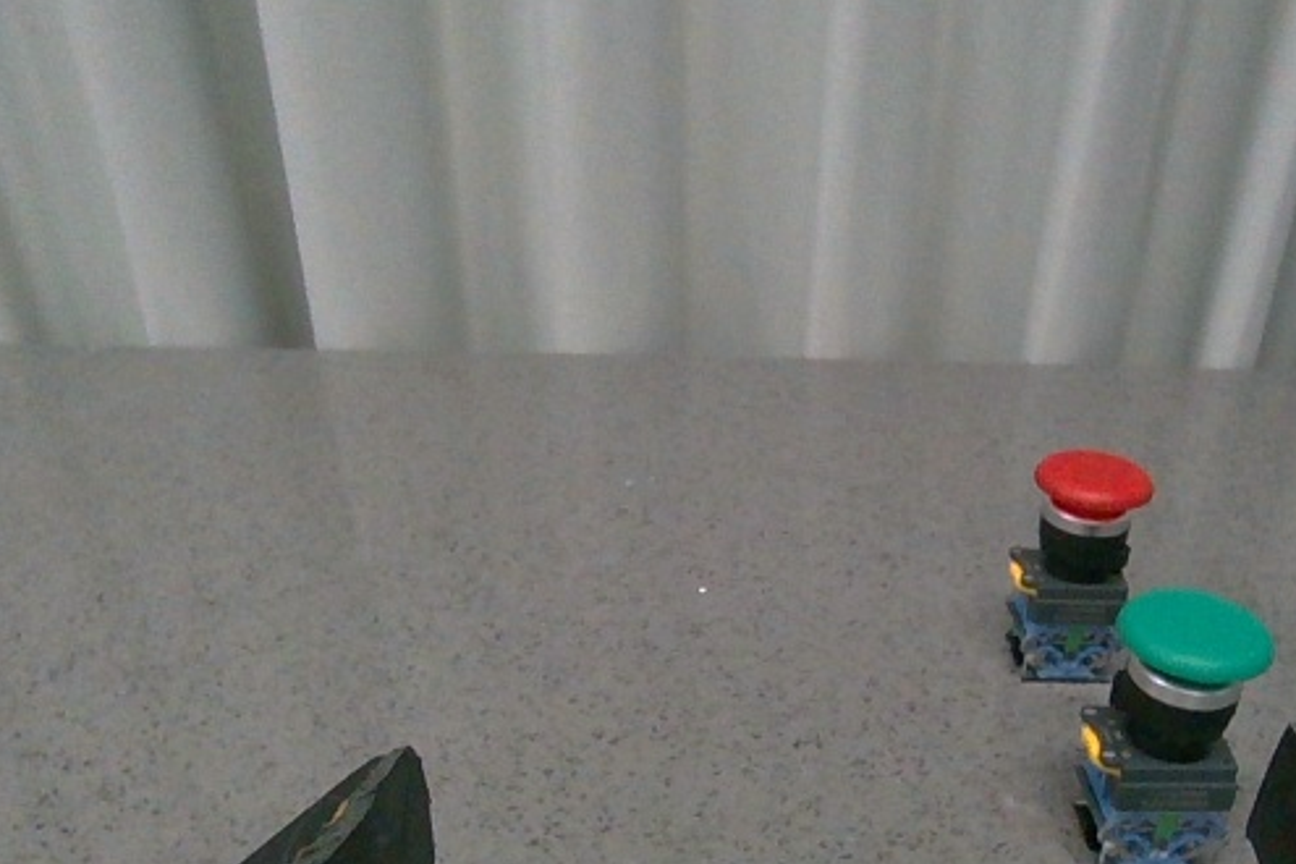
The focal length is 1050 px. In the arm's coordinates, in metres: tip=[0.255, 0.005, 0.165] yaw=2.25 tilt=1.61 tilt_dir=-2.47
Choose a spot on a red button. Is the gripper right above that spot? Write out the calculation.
Red button: pixel (1087, 548)
Spot straight below the gripper: below the image
Offset right in the image ~ 0.111 m
Offset up in the image ~ 0.223 m
Image right, in the arm's axes = (cos(yaw), sin(yaw)) = (cos(2.25), sin(2.25)) = (-0.628, 0.778)
Image up, in the arm's axes = (-sin(yaw), cos(yaw)) = (-0.778, -0.628)
Move = offset right * image right + offset up * image up = 0.111 * (-0.628, 0.778) + 0.223 * (-0.778, -0.628) = (-0.243, -0.054) m
New position = tip + move = (0.255, 0.005) + (-0.243, -0.054) = (0.012, -0.049) m
Distance to move = sqrt((-0.243)**2 + (-0.054)**2) = 0.249 m
Lined up (within 0.02 m)? 0.249 >= 0.02, so no
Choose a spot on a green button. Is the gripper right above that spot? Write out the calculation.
Green button: pixel (1171, 737)
Spot straight below the gripper: below the image
Offset right in the image ~ 0.106 m
Offset up in the image ~ 0.133 m
Image right, in the arm's axes = (cos(yaw), sin(yaw)) = (cos(2.25), sin(2.25)) = (-0.628, 0.778)
Image up, in the arm's axes = (-sin(yaw), cos(yaw)) = (-0.778, -0.628)
Move = offset right * image right + offset up * image up = 0.106 * (-0.628, 0.778) + 0.133 * (-0.778, -0.628) = (-0.170, -0.001) m
New position = tip + move = (0.255, 0.005) + (-0.170, -0.001) = (0.085, 0.004) m
Distance to move = sqrt((-0.170)**2 + (-0.001)**2) = 0.170 m
Lined up (within 0.02 m)? 0.170 >= 0.02, so no
